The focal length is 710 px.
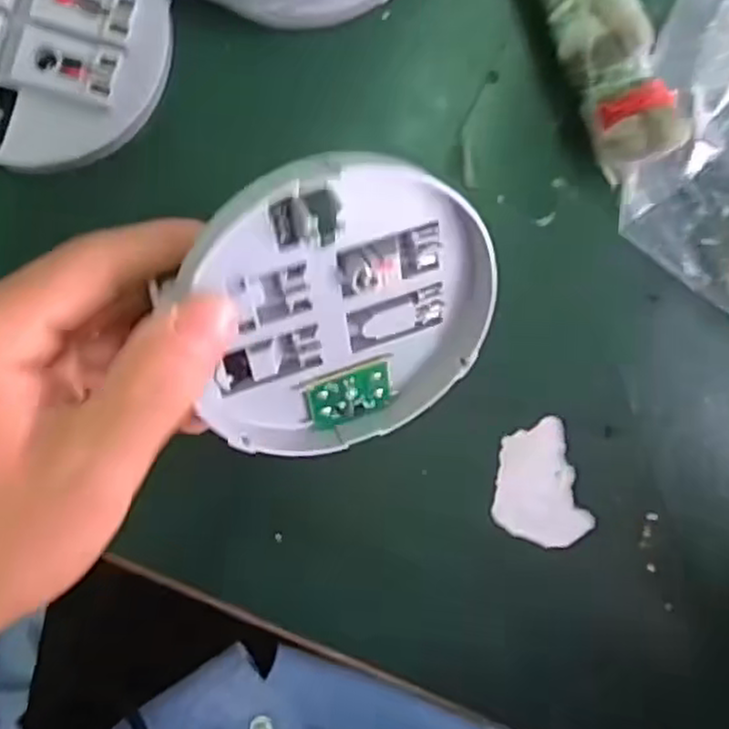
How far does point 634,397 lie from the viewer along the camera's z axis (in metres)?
0.355

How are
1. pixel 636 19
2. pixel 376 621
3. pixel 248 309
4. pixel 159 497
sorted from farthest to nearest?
1. pixel 376 621
2. pixel 159 497
3. pixel 636 19
4. pixel 248 309

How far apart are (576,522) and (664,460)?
0.064 m

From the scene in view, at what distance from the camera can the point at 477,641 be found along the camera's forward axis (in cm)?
39.4

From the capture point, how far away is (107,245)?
206mm

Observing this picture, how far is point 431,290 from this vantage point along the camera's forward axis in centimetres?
24.3

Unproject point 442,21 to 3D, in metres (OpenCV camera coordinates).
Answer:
(0.039, -0.172, 0.345)

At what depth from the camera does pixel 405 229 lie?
0.736 feet

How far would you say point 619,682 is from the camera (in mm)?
368

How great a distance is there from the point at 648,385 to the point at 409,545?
15.4cm

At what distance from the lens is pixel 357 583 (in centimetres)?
40.1

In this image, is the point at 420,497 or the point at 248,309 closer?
the point at 248,309

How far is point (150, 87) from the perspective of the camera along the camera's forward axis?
269 millimetres

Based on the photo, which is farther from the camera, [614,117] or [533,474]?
[533,474]

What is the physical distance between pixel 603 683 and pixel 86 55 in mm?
367

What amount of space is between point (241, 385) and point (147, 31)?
14.4cm

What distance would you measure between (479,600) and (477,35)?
11.59 inches

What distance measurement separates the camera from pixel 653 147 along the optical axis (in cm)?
27.8

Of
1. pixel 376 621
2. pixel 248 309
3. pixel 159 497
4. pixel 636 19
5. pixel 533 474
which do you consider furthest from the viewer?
pixel 376 621

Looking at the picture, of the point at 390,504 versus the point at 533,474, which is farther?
the point at 390,504

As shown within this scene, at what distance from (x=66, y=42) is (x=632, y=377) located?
0.288 m

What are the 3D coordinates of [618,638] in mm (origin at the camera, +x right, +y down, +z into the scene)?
(124, 133, 372)

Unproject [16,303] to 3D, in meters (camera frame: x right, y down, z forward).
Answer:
(-0.096, -0.017, 0.192)
